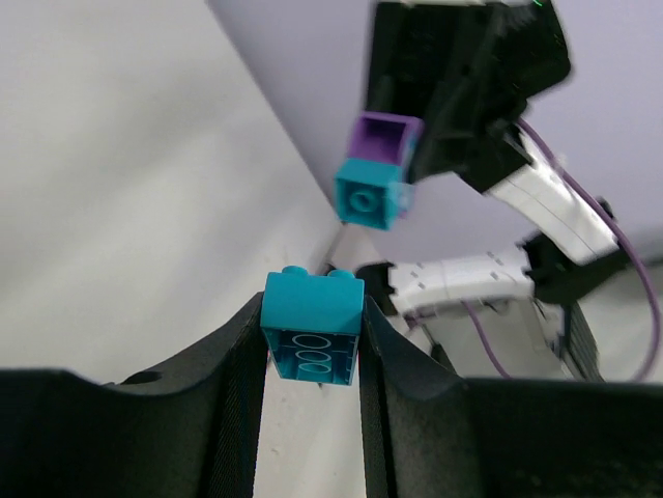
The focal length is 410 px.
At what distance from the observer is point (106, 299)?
407 mm

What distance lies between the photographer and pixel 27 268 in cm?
35.7

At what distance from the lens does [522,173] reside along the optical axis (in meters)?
0.397

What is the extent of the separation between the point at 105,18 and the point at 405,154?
19.84 inches

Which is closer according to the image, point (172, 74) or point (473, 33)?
point (473, 33)

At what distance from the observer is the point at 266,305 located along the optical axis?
124 millimetres

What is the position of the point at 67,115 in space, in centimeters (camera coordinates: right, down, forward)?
(-28.2, -14.6, 43.1)

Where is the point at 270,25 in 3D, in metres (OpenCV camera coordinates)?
(-0.108, -0.412, 0.733)

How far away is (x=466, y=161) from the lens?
0.907 ft

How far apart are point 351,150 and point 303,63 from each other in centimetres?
61.2

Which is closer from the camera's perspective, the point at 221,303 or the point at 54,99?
the point at 54,99

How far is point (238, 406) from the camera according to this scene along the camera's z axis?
9.4 centimetres

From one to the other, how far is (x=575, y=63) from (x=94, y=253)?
2.379 feet

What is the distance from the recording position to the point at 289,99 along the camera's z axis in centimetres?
80.0

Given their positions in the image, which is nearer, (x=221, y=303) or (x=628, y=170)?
(x=221, y=303)

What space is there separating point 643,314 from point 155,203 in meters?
1.044

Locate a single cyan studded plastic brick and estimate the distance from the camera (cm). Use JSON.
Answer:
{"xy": [311, 327], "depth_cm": 12.0}

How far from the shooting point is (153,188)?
496 millimetres
